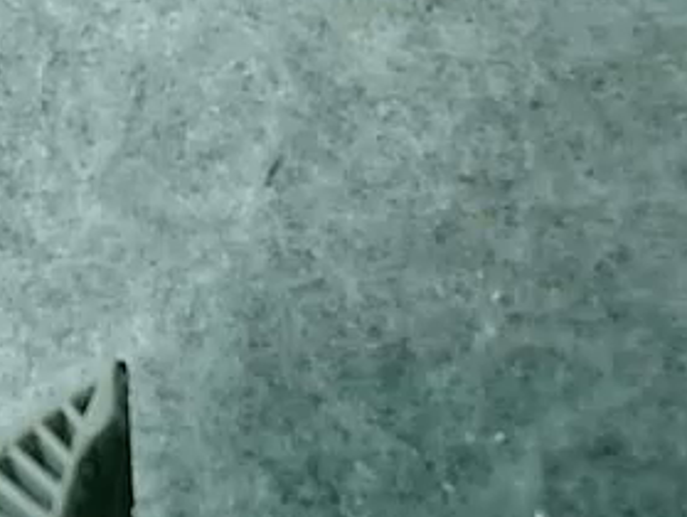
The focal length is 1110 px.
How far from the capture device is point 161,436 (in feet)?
0.494

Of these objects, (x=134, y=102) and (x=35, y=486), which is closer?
(x=35, y=486)

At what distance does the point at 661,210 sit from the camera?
0.508ft

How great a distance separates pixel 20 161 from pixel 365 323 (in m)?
0.056

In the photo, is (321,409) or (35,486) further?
(321,409)

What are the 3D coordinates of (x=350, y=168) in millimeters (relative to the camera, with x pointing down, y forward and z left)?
(-13, 158, -1)

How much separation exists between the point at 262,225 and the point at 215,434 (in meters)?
0.030

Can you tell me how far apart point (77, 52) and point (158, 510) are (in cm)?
6.8

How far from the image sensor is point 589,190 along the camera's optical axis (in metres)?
0.156

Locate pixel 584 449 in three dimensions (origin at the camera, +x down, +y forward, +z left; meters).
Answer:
(0.025, 0.149, -0.031)

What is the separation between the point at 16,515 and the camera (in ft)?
0.322

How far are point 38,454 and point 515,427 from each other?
67mm

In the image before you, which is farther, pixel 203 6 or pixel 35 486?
pixel 203 6

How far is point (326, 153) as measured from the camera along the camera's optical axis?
0.158 meters

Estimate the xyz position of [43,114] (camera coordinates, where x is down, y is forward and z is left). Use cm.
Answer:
(-2.1, 16.1, 4.4)

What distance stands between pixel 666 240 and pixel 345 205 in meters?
0.043

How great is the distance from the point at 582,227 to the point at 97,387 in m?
0.072

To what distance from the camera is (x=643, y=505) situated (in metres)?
0.147

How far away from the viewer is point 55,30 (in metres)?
0.164

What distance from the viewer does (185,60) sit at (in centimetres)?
16.2

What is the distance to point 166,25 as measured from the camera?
0.163 m
